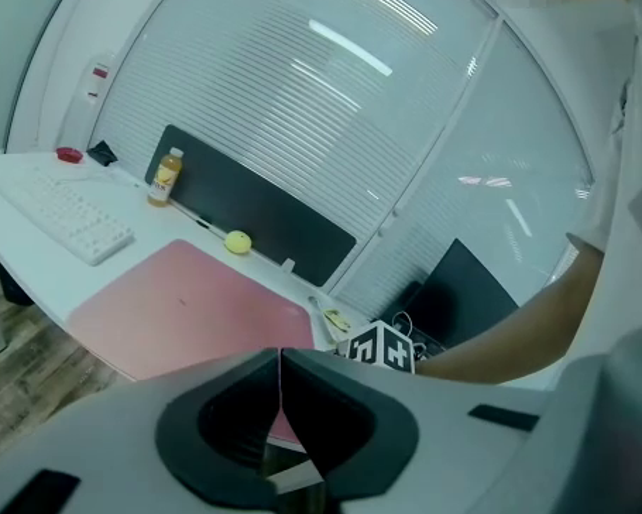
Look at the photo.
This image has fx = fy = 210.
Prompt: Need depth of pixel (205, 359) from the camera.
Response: 11.4 inches.

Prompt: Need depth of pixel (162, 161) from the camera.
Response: 19.8 inches.

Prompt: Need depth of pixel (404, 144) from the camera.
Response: 28.2 inches.

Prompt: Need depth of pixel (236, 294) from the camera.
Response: 19.1 inches.

